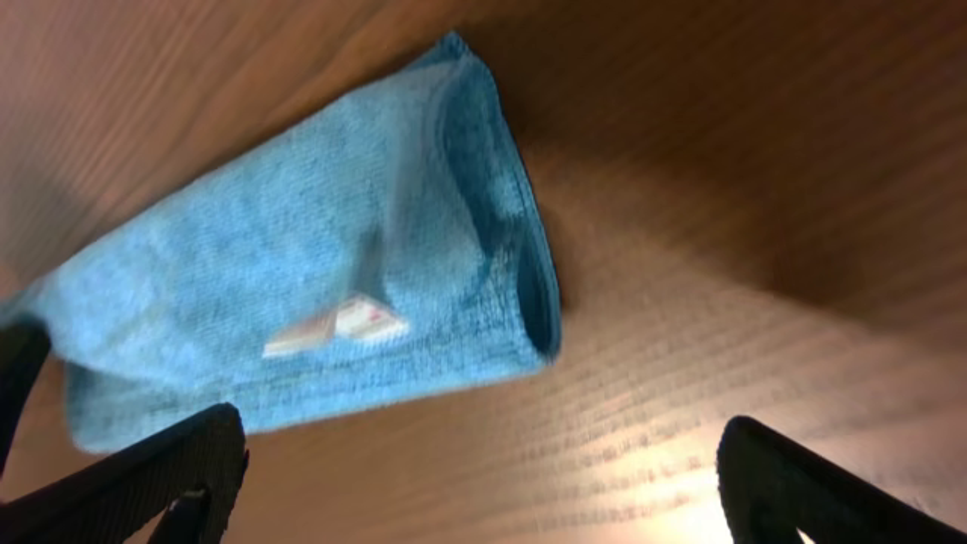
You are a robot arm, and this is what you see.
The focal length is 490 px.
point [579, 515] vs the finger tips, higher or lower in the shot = lower
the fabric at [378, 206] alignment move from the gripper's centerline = left 3.0 centimetres / up 2.8 centimetres
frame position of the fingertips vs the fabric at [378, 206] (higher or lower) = lower
